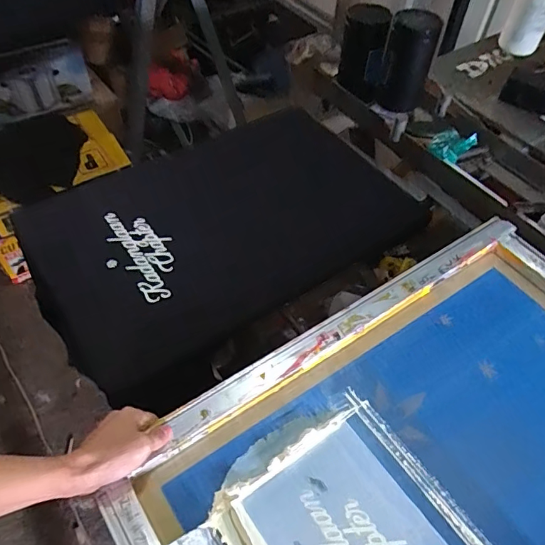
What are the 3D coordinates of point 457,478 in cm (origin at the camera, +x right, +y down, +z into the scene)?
(23.0, 25.5, 56.6)

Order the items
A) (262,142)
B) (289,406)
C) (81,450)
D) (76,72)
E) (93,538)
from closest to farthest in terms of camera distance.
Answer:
(81,450) < (289,406) < (262,142) < (93,538) < (76,72)

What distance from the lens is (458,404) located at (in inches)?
24.99

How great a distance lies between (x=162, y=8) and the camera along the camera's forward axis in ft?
8.24

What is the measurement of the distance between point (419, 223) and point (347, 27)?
512 millimetres

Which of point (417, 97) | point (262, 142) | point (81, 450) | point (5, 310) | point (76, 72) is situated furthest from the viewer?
point (76, 72)

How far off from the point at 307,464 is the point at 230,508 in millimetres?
105

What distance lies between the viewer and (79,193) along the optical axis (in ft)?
2.97

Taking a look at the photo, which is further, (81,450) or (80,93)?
(80,93)

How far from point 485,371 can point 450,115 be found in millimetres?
676

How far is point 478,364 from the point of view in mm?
680

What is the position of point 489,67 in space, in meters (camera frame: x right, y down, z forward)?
(0.604, -0.567, 1.324)

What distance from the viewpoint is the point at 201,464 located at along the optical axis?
0.56 meters

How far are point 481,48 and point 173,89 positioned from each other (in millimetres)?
1602

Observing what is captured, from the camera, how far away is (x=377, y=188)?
934 millimetres

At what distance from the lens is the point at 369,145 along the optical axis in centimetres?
114.4

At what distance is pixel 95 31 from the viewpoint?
94.28 inches

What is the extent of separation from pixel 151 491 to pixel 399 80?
0.95 meters

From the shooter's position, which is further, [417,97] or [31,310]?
[31,310]

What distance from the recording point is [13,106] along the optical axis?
1.99m

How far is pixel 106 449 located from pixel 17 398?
4.105ft

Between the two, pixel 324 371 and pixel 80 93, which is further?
pixel 80 93

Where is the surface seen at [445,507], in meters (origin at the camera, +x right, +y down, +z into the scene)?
(0.206, 0.280, 0.541)
